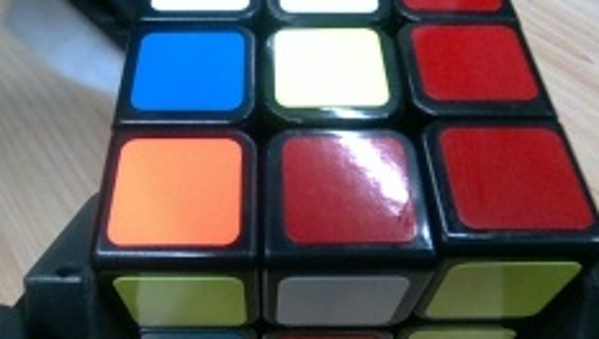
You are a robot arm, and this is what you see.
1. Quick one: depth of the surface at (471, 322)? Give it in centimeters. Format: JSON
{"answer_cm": 6.8}
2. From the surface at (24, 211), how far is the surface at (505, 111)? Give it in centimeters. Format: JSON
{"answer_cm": 16.2}
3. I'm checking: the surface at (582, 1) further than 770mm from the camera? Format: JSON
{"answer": false}
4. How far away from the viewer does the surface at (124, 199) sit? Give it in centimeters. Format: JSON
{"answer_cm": 5.6}
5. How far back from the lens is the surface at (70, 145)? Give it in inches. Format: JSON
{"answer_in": 7.9}
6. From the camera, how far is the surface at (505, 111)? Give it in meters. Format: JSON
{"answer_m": 0.065}
